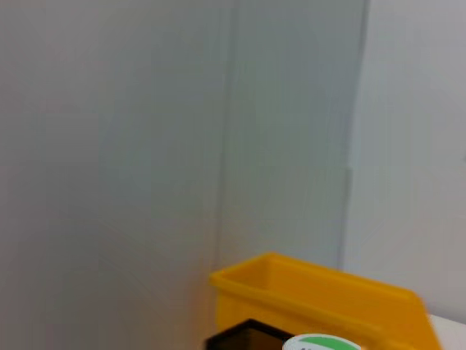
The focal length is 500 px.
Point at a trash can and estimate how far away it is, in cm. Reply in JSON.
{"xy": [326, 296], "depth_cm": 60.3}
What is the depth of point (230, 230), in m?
0.628
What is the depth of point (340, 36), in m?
0.820
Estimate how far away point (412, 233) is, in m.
0.868
